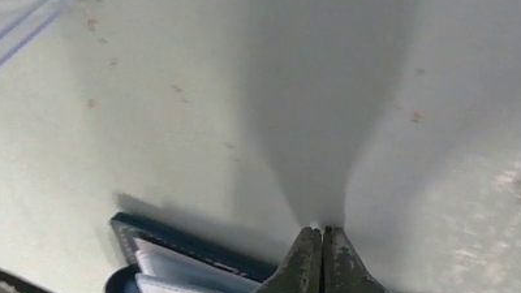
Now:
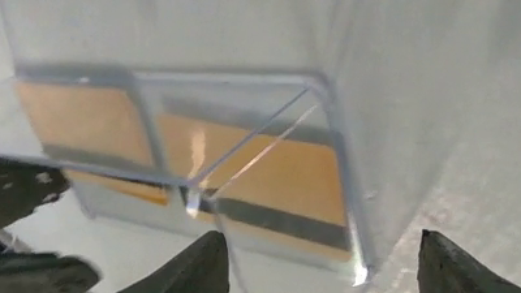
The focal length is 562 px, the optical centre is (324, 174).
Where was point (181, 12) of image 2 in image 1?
out of view
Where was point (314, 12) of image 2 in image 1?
out of view
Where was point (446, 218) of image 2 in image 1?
out of view
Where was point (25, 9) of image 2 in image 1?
out of view
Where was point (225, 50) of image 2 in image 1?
out of view
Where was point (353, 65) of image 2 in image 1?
out of view
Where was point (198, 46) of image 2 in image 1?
out of view
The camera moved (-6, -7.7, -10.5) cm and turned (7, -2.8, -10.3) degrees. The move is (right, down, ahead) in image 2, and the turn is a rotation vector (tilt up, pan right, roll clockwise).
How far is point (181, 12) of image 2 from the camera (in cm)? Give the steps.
Match in image 1: out of view, so can't triangulate
Depth by eye ~ 20.0 cm
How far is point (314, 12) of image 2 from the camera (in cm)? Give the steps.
Match in image 1: out of view, so can't triangulate
Depth by eye ~ 17.1 cm
